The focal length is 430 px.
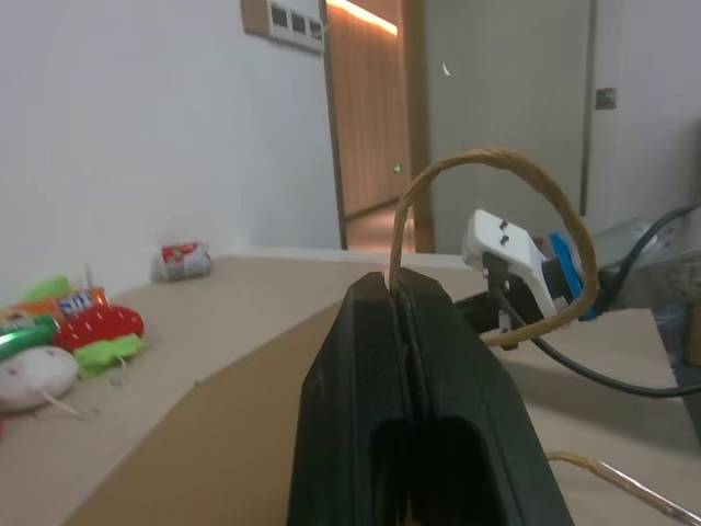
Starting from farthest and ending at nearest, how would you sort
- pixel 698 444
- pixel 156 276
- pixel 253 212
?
pixel 253 212 > pixel 156 276 > pixel 698 444

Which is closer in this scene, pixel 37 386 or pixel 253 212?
pixel 37 386

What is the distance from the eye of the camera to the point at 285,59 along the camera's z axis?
1074 mm

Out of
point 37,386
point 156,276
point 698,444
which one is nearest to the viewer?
point 698,444

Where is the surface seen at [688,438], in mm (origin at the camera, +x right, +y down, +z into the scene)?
(230, 121, 288)

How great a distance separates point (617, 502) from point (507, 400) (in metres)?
0.25

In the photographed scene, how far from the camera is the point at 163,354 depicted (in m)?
0.49

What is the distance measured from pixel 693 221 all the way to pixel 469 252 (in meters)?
0.14

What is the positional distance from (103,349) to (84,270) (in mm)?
280

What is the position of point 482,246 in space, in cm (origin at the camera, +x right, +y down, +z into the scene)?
(8.7, -1.1, 28.5)

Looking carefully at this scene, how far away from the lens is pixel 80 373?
0.45 meters

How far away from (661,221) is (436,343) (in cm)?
30.2

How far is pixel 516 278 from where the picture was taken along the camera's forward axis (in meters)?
0.29

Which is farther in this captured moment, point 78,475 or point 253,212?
point 253,212

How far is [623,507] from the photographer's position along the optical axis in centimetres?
23.5

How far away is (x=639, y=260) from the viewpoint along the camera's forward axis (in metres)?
0.29

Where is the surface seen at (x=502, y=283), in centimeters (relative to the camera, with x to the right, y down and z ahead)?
(10.4, 1.4, 29.7)

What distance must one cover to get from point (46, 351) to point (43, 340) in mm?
70

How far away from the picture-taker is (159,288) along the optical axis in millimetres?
751

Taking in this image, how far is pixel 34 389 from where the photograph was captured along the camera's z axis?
1.257 feet

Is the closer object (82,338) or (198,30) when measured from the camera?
(82,338)

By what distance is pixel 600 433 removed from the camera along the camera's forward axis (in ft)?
0.98

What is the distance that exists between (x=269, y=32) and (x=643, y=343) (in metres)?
0.99
